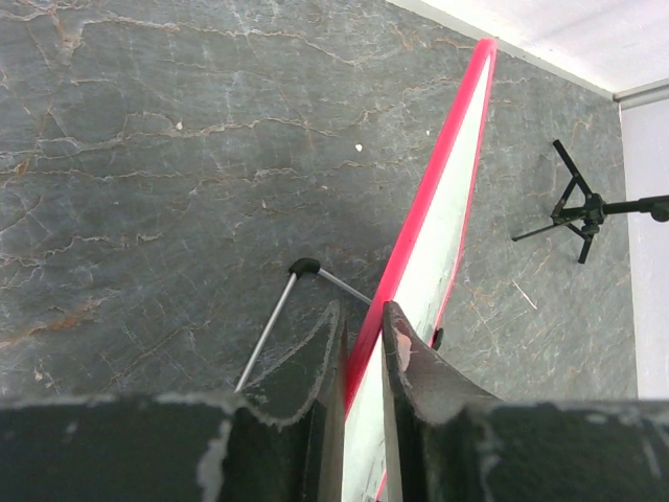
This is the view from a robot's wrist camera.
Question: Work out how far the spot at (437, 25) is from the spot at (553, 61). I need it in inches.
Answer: 10 inches

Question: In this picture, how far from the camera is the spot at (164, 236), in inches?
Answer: Looks like 12 inches.

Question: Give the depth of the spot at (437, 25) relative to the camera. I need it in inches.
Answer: Maybe 19 inches.

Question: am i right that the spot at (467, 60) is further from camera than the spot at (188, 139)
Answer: Yep

